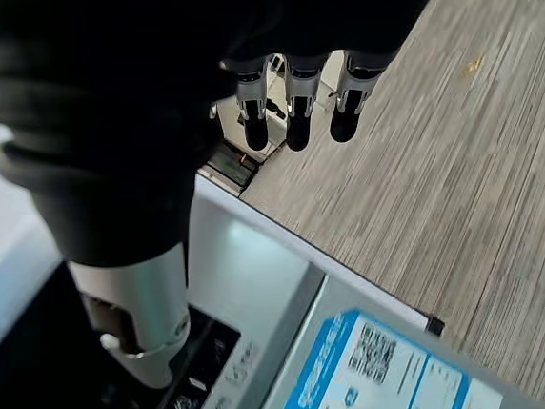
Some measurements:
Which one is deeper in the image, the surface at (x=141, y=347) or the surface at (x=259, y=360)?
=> The surface at (x=259, y=360) is further.
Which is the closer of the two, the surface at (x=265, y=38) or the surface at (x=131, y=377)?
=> The surface at (x=265, y=38) is nearer the lens.
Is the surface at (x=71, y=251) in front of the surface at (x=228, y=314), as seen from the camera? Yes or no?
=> yes
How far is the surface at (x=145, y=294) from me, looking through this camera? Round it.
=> Somewhere near 0.06 m.
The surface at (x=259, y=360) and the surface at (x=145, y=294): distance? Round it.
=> Roughly 0.12 m in a straight line.
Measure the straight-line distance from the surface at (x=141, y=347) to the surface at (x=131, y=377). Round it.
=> approx 0.11 m
